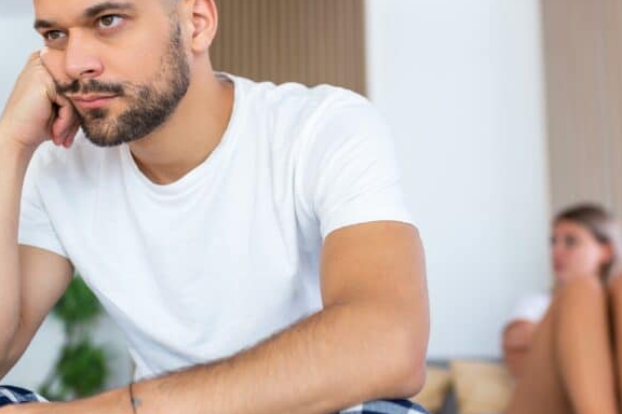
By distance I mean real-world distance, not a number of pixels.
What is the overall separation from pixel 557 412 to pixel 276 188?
1729 mm

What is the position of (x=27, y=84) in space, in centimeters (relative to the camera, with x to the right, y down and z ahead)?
(-44, -19, 160)

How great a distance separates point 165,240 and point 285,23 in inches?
147

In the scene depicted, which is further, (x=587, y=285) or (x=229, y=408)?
(x=587, y=285)

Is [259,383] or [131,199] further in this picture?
[131,199]

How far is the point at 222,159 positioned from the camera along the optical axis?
4.80ft

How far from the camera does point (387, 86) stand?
501 cm

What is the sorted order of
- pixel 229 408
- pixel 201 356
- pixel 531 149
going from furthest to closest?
pixel 531 149, pixel 201 356, pixel 229 408

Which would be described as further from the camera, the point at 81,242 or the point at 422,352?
the point at 81,242

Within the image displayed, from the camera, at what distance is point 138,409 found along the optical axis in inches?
41.6

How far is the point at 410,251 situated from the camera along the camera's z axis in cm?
124

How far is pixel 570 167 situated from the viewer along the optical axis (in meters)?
4.70

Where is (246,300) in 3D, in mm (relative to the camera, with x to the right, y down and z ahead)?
(-86, 125, 1383)

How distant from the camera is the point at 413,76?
16.4 feet

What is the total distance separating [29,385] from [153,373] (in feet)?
13.7

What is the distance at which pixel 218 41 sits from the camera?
512 centimetres

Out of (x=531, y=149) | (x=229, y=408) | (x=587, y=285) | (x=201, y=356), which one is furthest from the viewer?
(x=531, y=149)

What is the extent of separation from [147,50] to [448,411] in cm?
299

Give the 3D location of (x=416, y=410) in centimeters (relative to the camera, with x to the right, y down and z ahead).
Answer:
(11, 21, 107)

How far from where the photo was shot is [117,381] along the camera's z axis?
5216 millimetres

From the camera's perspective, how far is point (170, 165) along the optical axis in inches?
59.6

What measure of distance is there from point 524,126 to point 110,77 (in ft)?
12.0

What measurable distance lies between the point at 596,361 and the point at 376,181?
157 centimetres
